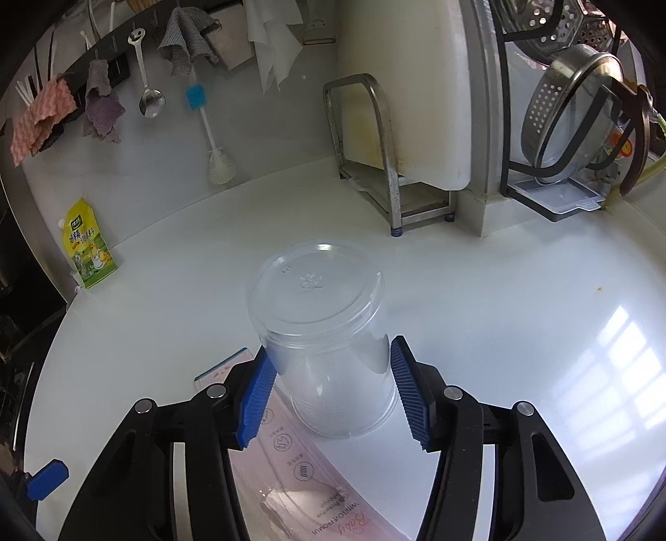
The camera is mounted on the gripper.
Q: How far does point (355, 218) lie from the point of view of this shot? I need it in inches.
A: Point (355, 218) sits about 12.2 inches away.
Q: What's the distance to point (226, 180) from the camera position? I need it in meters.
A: Roughly 0.383 meters from the viewpoint.
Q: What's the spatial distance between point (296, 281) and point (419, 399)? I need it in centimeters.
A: Estimated: 5.9 centimeters.
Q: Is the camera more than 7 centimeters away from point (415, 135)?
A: yes
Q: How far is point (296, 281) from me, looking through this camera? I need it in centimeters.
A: 9.0 centimeters, roughly.
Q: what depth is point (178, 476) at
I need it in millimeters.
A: The depth is 116 millimeters.
